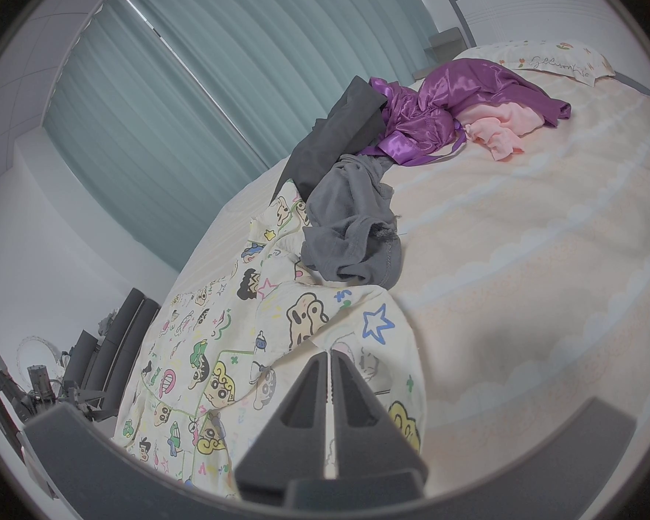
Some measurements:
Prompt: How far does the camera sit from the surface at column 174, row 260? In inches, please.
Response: 72.3 inches

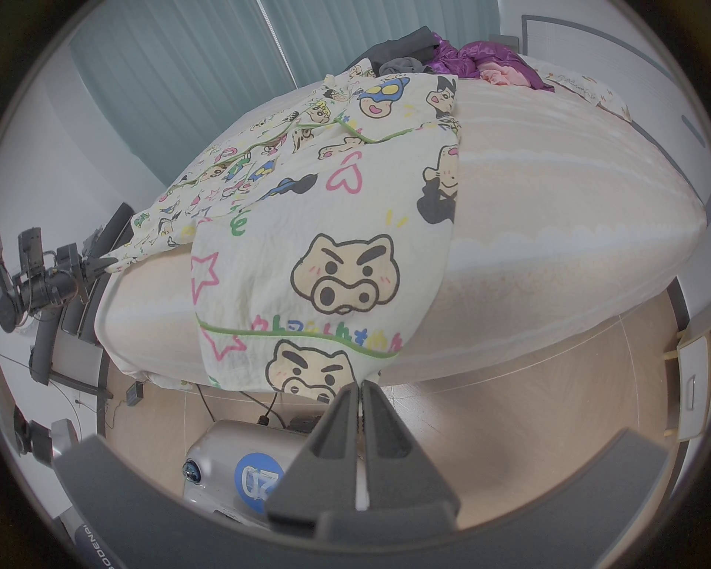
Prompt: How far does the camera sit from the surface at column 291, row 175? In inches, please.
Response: 5.2 inches

